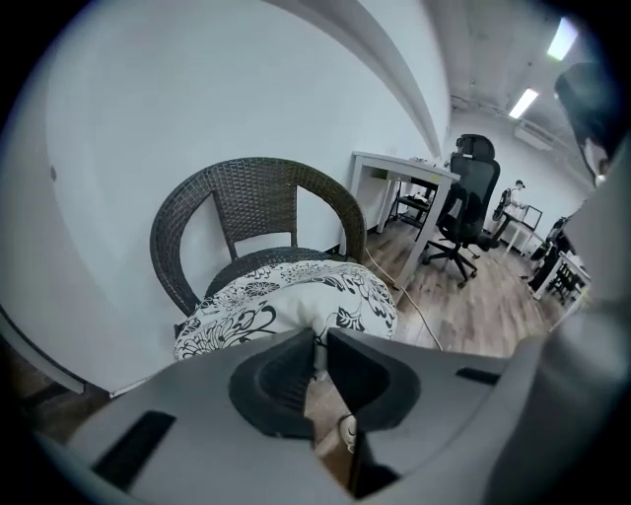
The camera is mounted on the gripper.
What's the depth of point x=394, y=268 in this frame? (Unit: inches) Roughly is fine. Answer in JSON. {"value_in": 45}
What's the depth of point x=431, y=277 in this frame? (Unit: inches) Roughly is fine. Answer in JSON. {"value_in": 43}
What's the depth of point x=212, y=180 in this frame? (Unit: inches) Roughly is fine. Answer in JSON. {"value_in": 14}
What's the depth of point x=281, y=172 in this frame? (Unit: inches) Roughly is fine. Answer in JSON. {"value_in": 18}
